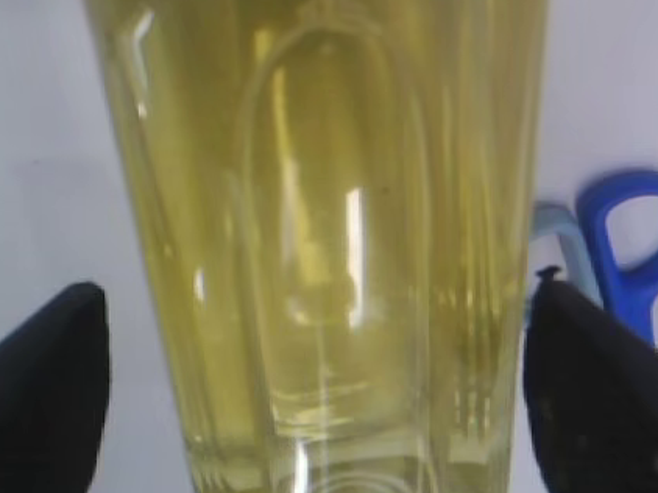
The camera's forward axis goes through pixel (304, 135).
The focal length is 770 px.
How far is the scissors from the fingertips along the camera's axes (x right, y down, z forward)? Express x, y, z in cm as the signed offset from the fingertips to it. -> (7.6, 0.7, 6.8)
